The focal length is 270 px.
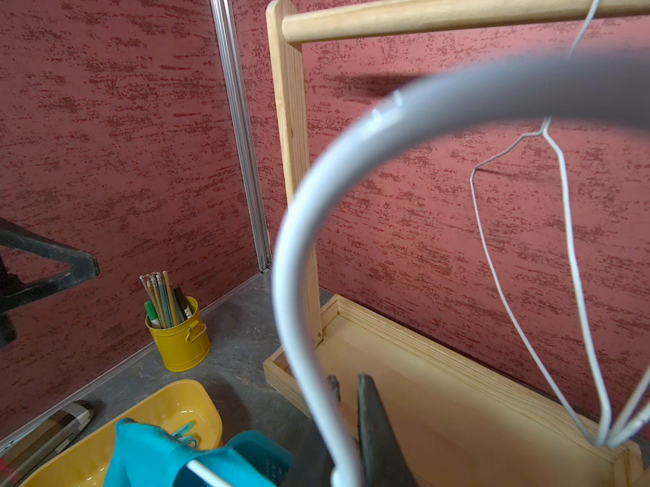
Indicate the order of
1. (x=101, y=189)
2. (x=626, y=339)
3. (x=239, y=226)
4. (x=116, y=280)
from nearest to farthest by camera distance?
1. (x=626, y=339)
2. (x=101, y=189)
3. (x=116, y=280)
4. (x=239, y=226)

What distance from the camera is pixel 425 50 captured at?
1.333ft

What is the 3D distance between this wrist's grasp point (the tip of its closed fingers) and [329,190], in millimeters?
76

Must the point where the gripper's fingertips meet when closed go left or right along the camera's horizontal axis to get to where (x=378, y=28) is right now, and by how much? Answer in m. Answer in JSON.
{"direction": "right", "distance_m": 0.048}

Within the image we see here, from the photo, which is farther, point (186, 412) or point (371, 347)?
point (371, 347)

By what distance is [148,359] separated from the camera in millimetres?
639

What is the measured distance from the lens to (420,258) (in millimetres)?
564

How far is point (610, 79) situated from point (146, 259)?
0.78 metres

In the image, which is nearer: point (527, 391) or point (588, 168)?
point (588, 168)

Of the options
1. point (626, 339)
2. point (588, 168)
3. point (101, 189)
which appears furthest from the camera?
point (101, 189)

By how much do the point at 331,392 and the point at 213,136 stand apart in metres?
0.76

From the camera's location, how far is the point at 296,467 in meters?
0.06

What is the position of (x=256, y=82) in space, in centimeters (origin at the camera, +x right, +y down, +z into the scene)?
(-16.4, -36.4, 67.2)

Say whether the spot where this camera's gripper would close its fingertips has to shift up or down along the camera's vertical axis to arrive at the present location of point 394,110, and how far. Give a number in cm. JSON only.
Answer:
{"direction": "up", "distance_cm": 6.8}

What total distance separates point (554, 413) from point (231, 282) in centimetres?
82.1

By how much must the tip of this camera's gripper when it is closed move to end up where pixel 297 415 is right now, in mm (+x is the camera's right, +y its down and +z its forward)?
(-56, 243, 413)

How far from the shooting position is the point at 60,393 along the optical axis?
0.62 meters

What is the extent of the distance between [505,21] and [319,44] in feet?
1.27

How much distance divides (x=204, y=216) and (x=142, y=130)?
0.748 feet

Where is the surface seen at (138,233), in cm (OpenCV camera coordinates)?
(-41.3, -2.2, 64.4)

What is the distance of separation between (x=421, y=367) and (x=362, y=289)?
0.23 m

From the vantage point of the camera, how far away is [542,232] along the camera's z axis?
402 mm

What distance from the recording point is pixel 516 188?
0.40m

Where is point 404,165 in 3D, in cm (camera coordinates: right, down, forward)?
(15.2, -13.8, 50.5)

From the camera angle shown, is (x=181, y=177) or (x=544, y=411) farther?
(x=181, y=177)

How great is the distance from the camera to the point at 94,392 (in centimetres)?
58.7

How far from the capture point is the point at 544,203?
38.6cm
